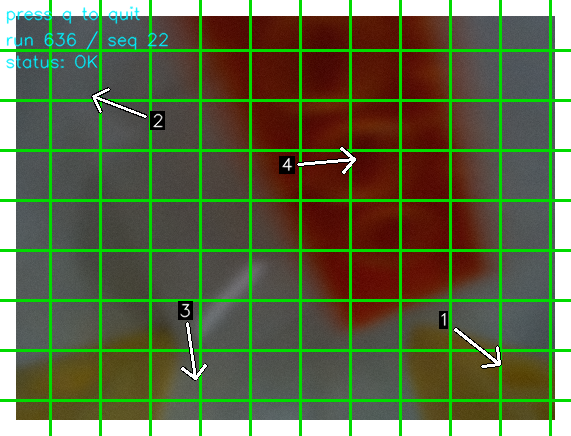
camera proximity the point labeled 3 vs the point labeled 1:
the point labeled 1
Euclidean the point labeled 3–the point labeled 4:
8 centimetres
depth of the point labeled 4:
7 centimetres
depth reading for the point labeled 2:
6 centimetres
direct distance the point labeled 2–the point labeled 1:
10 centimetres
